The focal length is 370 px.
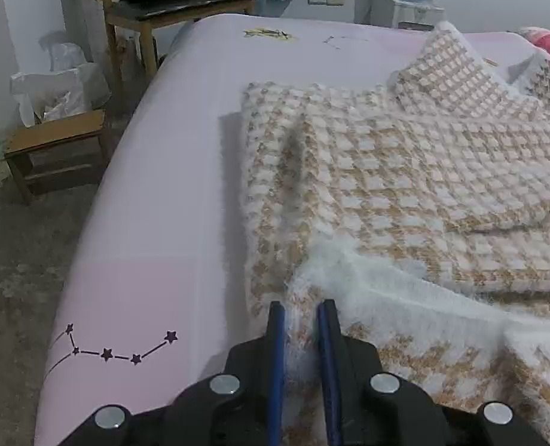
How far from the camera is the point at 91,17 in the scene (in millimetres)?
1136

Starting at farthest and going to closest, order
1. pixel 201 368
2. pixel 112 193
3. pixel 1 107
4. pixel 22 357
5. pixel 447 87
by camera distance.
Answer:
pixel 1 107 → pixel 22 357 → pixel 447 87 → pixel 112 193 → pixel 201 368

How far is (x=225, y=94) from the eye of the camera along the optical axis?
308 mm

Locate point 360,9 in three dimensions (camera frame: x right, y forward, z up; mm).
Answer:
(385, 1473, 998)

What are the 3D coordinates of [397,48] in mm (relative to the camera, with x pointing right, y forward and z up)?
(164, 441, 239)

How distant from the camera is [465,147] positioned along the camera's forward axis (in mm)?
203

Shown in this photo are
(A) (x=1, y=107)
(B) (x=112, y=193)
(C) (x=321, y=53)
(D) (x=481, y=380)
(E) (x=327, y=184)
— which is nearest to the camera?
(D) (x=481, y=380)

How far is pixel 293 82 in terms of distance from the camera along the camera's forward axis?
13.05 inches

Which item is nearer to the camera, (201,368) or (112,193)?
(201,368)

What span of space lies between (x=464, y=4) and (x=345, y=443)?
187.9cm

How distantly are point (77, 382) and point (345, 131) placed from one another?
19.0 centimetres

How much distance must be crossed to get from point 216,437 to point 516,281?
0.470 feet

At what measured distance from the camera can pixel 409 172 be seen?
18.2cm

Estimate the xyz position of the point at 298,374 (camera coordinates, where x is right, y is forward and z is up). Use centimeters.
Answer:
(0.8, 11.7, -5.1)

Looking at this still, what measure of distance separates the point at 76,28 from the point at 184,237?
157.5cm

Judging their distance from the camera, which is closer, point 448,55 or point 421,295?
point 421,295

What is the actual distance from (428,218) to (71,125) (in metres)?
0.937

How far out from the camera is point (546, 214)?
0.160 m

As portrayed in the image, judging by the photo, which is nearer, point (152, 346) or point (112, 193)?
point (152, 346)

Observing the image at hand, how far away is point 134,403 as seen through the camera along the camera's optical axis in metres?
0.131

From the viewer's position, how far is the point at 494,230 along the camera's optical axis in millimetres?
163

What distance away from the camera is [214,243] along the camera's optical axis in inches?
7.53

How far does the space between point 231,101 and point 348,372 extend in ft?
0.863
